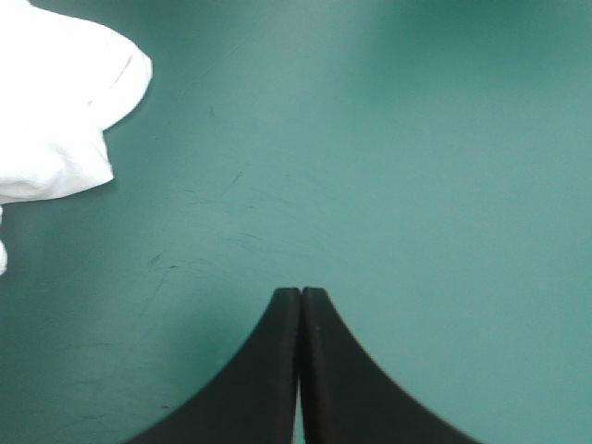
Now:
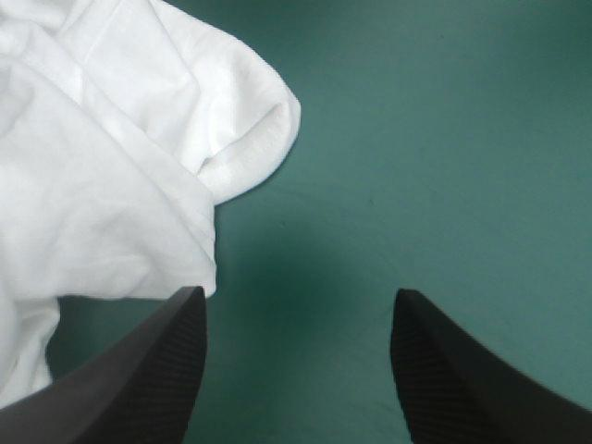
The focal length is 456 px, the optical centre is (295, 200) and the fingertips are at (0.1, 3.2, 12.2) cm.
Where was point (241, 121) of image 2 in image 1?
[111, 75]
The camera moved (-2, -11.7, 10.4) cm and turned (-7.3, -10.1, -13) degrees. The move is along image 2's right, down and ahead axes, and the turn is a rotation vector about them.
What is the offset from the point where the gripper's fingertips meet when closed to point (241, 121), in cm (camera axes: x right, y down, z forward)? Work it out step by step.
Same point in image 1: (111, 75)
Lens distortion: small
Without the rotation = (111, 75) rotated by (7.3, 10.1, 13) degrees = (231, -12)
Parallax in y = -12 - 121 = -133 px
Pixels from centre = -12 - 200 = -212 px
Depth = (focal length * move down - pixels from centre * move ahead) / parallax = (456 * (-11.7) - (-212) * 10.4) / (-133) = (-5335.2 - (-2204.8)) / (-133) = -3130.4 / (-133) = 23.5 cm
Right of the camera = (x - centre x) * depth / focal length = (241 - 295) * 23.5 / 456 = -2.8 cm
Down from the camera = (y - centre y) * depth / focal length = (121 - 200) * 23.5 / 456 = -4.1 cm
Offset = (right, down, depth) - fingertips = (-2.8, -4.1, 23.5) - (0.1, 3.2, 12.2) = (-2.9, -7.3, 11.3) cm
Would the fingertips close on that exact spot? no
